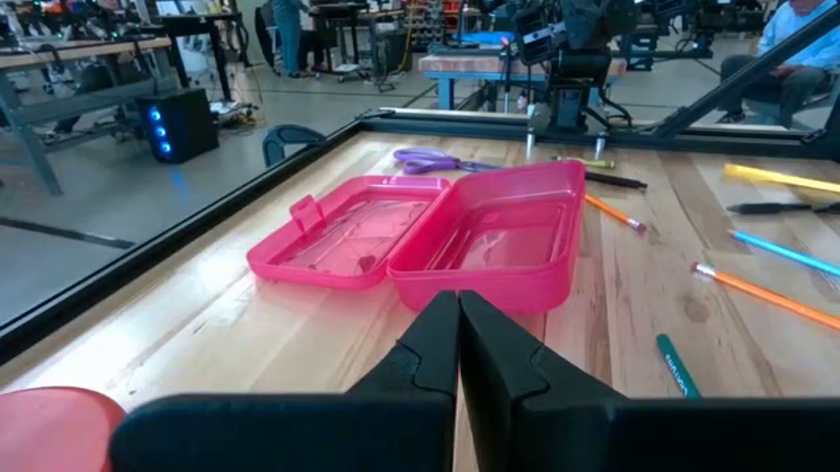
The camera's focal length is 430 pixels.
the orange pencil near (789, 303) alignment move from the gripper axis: 27.1 cm to the right; 10.1 cm down
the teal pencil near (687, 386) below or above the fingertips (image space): below
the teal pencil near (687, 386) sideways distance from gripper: 15.3 cm to the right
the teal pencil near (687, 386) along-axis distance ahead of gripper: 11.8 cm
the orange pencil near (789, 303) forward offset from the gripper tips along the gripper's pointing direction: 19.2 cm
